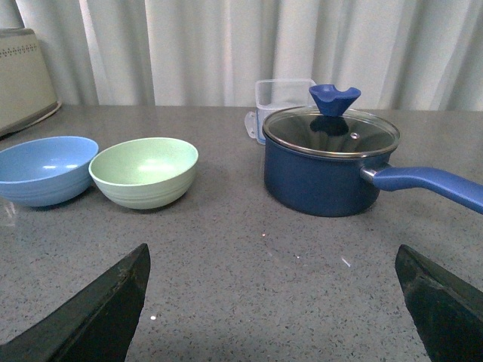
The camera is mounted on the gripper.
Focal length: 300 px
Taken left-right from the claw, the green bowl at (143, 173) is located 148 mm to the left.
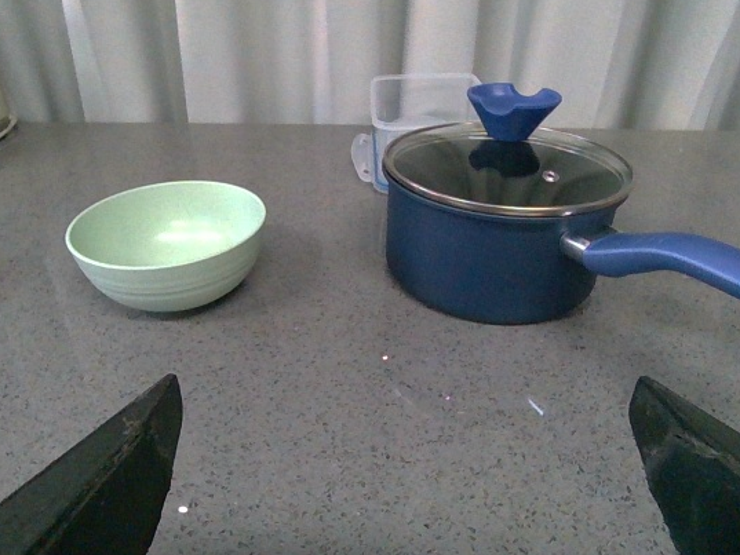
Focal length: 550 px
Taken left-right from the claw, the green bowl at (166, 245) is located 152 mm to the left.
